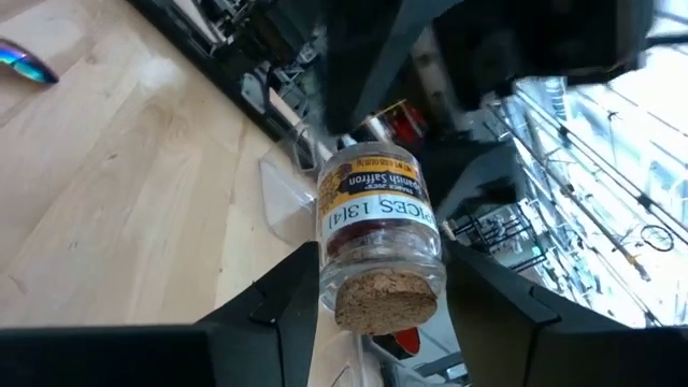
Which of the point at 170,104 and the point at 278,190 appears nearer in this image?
the point at 170,104

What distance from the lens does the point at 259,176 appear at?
489mm

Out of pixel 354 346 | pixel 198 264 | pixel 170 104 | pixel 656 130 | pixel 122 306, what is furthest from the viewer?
pixel 656 130

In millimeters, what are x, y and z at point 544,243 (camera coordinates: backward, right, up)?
(-4777, 2754, -657)

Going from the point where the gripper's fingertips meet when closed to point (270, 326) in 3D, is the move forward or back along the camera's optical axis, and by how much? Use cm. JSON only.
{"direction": "back", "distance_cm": 5.1}

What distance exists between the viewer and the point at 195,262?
1.011ft

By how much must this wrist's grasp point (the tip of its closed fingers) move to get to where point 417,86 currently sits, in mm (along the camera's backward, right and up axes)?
(-66, 26, 74)

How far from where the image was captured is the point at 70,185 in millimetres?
246

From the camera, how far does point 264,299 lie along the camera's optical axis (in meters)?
0.068

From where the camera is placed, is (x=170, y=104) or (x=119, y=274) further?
(x=170, y=104)

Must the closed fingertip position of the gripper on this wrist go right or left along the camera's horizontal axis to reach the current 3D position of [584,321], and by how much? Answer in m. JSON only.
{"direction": "right", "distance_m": 0.030}

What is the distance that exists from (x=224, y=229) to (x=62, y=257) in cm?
15.6

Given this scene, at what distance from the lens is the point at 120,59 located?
1.191 feet

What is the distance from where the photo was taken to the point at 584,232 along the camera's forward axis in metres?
4.419

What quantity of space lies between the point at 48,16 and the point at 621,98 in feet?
15.909

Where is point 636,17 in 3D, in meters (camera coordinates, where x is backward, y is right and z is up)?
(-0.134, 0.113, 0.069)

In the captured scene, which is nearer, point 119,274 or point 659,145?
point 119,274

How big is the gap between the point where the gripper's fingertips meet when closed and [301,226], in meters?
0.416

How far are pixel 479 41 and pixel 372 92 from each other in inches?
3.30

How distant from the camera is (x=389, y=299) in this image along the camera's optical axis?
0.297 ft

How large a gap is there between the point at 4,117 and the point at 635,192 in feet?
16.240

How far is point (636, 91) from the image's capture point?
3.644 m

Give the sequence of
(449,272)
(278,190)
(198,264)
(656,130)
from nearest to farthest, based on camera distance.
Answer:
(449,272) < (198,264) < (278,190) < (656,130)

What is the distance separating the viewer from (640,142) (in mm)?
3672

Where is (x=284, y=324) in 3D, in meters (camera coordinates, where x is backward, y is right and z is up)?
(-0.064, -0.011, -0.024)

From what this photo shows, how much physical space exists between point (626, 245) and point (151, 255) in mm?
5096
